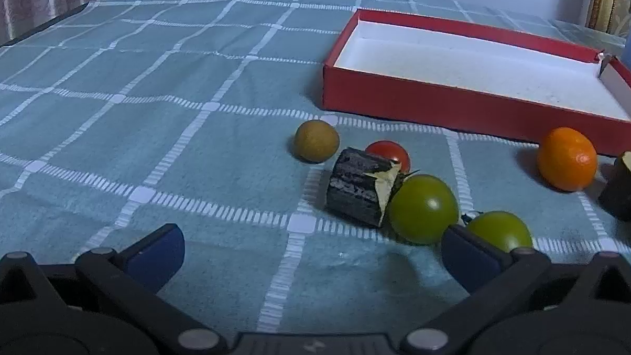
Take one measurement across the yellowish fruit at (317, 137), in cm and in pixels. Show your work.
Physical size ≈ 2.5 cm
Endpoints: (310, 161), (323, 121)
Size in the image = sqrt((323 - 310)^2 + (161 - 121)^2) = 42 px
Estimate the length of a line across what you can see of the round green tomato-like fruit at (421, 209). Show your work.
Physical size ≈ 3.2 cm
Endpoints: (399, 235), (445, 184)
Size in the image = sqrt((445 - 399)^2 + (235 - 184)^2) = 69 px
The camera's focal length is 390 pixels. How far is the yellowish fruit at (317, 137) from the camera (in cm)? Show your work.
Depth = focal length * physical size / size in the image = 390 * 2.5 / 42 = 23.2 cm
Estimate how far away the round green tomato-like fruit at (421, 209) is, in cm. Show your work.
Depth = focal length * physical size / size in the image = 390 * 3.2 / 69 = 18.1 cm
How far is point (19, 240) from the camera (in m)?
0.157
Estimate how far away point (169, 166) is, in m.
0.225
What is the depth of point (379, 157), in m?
0.189
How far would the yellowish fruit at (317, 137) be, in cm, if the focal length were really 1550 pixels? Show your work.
Depth = focal length * physical size / size in the image = 1550 * 2.5 / 42 = 92.3 cm
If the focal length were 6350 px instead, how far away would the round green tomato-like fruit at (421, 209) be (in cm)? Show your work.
Depth = focal length * physical size / size in the image = 6350 * 3.2 / 69 = 294.5 cm
